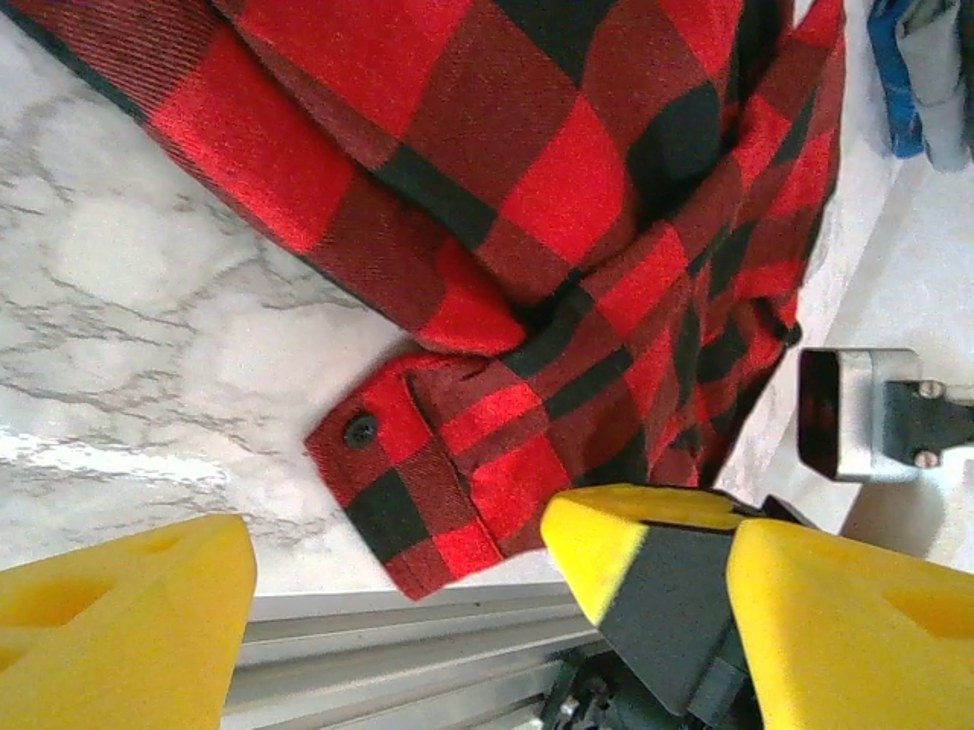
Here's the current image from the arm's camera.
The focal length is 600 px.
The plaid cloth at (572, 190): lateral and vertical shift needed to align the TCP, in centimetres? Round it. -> 2 cm to the right and 3 cm up, roughly.
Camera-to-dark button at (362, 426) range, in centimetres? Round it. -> Looks like 18 cm.
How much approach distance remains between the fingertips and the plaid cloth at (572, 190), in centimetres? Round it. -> The plaid cloth at (572, 190) is 11 cm ahead.
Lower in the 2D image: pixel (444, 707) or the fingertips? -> Pixel (444, 707) is lower in the 2D image.
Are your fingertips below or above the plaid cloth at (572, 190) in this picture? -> The fingertips appear below the plaid cloth at (572, 190) in the picture.
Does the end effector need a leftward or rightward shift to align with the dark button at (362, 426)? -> Left for the dark button at (362, 426).
